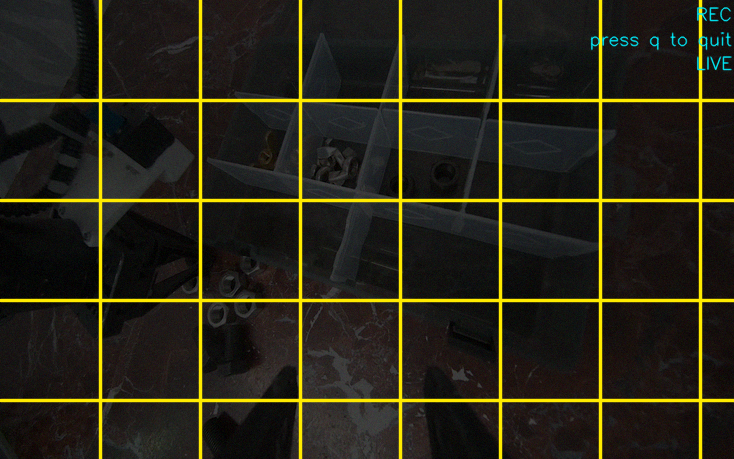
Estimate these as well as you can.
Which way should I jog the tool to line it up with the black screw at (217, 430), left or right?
left
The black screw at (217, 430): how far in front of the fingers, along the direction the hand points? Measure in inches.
2.7
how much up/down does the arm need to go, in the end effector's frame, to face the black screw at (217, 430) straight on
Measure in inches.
down 6.4
